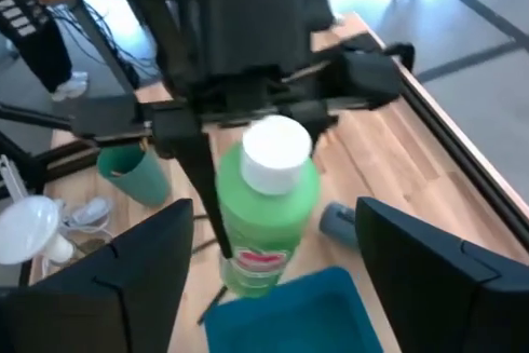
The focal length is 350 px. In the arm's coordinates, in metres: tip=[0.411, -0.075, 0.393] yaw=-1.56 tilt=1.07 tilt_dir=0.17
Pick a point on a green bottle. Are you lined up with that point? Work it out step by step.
Green bottle: pixel (267, 178)
Going straight down, the gripper lands: below the image
Offset right in the image ~ -0.009 m
Offset up in the image ~ 0.025 m
Image right, in the arm's axes = (cos(yaw), sin(yaw)) = (cos(-1.56), sin(-1.56)) = (0.011, -1.000)
Image up, in the arm's axes = (-sin(yaw), cos(yaw)) = (1.000, 0.011)
Move = offset right * image right + offset up * image up = -0.009 * (0.011, -1.000) + 0.025 * (1.000, 0.011) = (0.025, 0.009) m
New position = tip + move = (0.411, -0.075) + (0.025, 0.009) = (0.436, -0.066) m
Distance to move = sqrt(0.025**2 + 0.009**2) = 0.027 m
Lined up (within 0.02 m)? 0.027 >= 0.02, so no
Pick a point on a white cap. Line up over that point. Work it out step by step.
White cap: pixel (276, 140)
Going straight down, the gripper lands: below the image
Offset right in the image ~ -0.002 m
Offset up in the image ~ 0.036 m
Image right, in the arm's axes = (cos(yaw), sin(yaw)) = (cos(-1.56), sin(-1.56)) = (0.011, -1.000)
Image up, in the arm's axes = (-sin(yaw), cos(yaw)) = (1.000, 0.011)
Move = offset right * image right + offset up * image up = -0.002 * (0.011, -1.000) + 0.036 * (1.000, 0.011) = (0.036, 0.002) m
New position = tip + move = (0.411, -0.075) + (0.036, 0.002) = (0.447, -0.073) m
Distance to move = sqrt(0.036**2 + 0.002**2) = 0.036 m
Lined up before moving (within 0.02 m)? 0.036 >= 0.02, so no
